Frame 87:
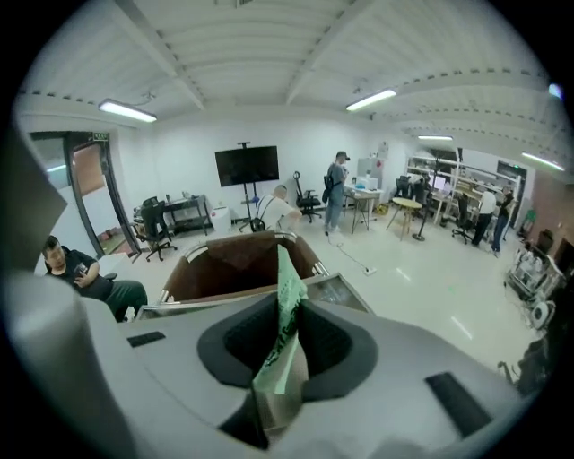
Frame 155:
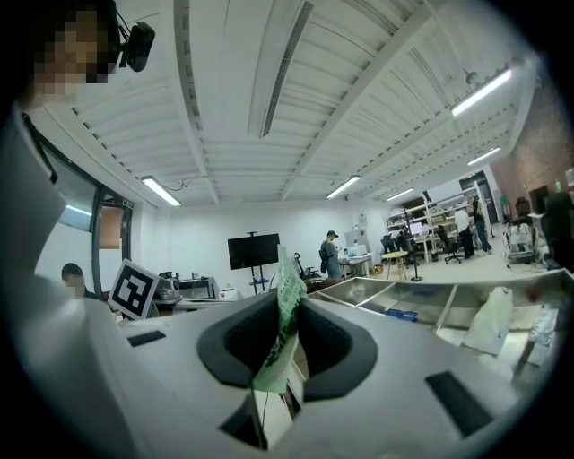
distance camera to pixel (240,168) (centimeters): 249
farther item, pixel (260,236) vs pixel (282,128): pixel (260,236)
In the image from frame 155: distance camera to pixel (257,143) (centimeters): 189
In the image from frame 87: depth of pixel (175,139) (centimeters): 214
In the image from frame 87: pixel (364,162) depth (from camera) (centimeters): 312
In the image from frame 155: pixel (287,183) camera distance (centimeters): 330
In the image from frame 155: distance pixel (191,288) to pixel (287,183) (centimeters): 338
